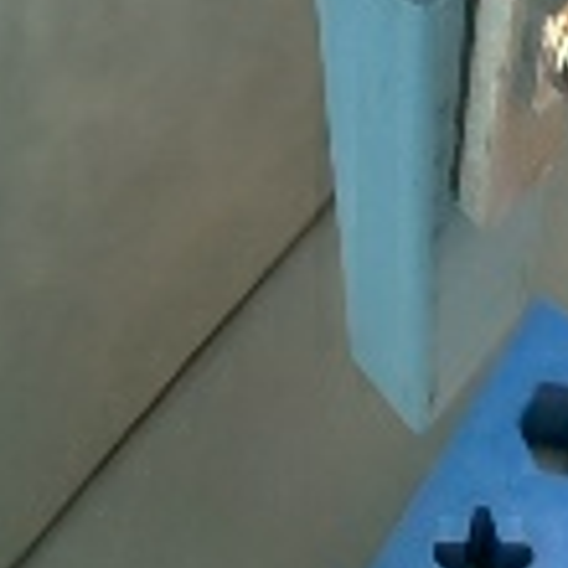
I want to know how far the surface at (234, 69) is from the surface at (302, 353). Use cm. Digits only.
13.3
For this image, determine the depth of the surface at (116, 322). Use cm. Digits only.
45.6
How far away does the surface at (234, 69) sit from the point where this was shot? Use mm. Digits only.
489
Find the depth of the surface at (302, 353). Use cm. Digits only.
48.1
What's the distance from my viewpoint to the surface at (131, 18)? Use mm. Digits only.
462
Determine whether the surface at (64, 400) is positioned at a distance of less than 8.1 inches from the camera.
No.
